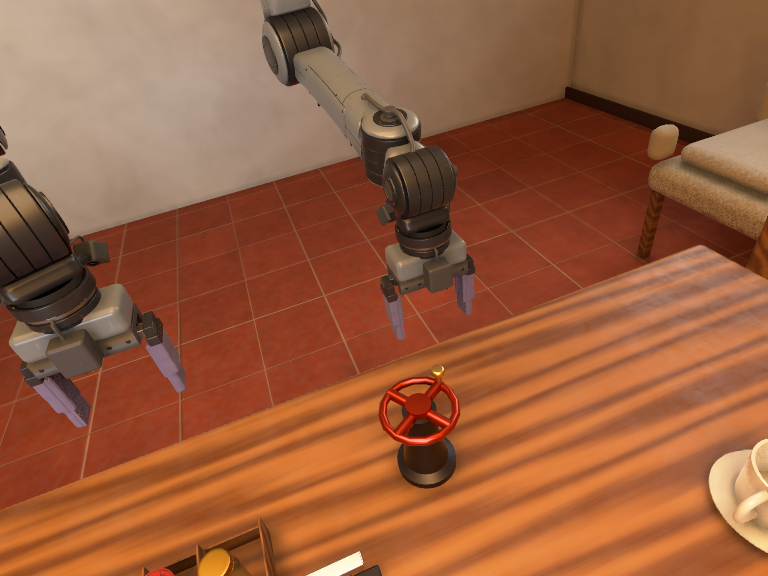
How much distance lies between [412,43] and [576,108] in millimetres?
1468

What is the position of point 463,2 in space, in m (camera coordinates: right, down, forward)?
(0.564, -2.025, 3.302)

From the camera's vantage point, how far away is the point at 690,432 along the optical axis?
2.277 feet

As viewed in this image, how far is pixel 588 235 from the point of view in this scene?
2416 millimetres

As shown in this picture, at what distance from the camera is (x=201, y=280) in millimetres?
2610

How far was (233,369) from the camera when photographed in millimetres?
2026

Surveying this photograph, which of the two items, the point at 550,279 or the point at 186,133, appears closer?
the point at 550,279

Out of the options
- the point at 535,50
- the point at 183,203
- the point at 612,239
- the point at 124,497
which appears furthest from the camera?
the point at 535,50

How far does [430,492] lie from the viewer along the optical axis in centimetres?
68.0

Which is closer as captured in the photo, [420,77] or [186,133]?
[186,133]

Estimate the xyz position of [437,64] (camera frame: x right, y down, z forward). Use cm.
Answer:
(40.0, -167.1, 348.0)

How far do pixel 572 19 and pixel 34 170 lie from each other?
400.4 centimetres

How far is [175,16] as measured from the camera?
2.775 m

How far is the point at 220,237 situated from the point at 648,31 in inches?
123.95

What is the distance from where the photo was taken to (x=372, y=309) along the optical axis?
220.4 centimetres

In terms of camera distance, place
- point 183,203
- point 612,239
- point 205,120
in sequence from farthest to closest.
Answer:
1. point 183,203
2. point 205,120
3. point 612,239

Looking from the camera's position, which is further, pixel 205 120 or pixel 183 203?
pixel 183 203

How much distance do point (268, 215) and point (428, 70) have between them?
5.355 ft

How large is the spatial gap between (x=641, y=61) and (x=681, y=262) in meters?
2.963

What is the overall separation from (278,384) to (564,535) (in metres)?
1.475

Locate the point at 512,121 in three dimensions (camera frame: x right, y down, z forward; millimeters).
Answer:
(1042, -1350, 3773)

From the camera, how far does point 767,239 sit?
1056 mm

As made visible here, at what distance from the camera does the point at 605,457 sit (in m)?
0.683
